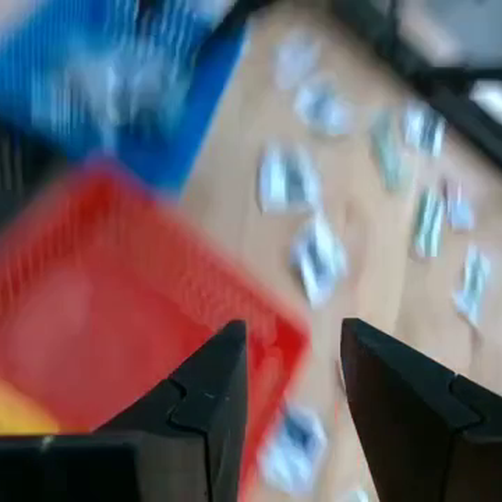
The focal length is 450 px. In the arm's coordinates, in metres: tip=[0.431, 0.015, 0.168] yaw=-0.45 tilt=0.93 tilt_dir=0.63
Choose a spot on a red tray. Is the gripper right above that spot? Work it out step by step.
Red tray: pixel (94, 321)
Spot straight below the gripper: (96, 405)
Error right in the image ≈ -0.007 m
Error up in the image ≈ 0.045 m
Image right, in the arm's axes = (cos(yaw), sin(yaw)) = (cos(-0.45), sin(-0.45)) = (0.900, -0.435)
Image up, in the arm's axes = (-sin(yaw), cos(yaw)) = (0.435, 0.900)
Move = error right × image right + error up × image up = -0.007 × (0.900, -0.435) + 0.045 × (0.435, 0.900) = (0.013, 0.044) m
New position = tip + move = (0.431, 0.015) + (0.013, 0.044) = (0.444, 0.059) m
Length of the move = √(0.013² + 0.044²) = 0.046 m
Lined up (within 0.02 m)? 0.046 ≥ 0.02, so no
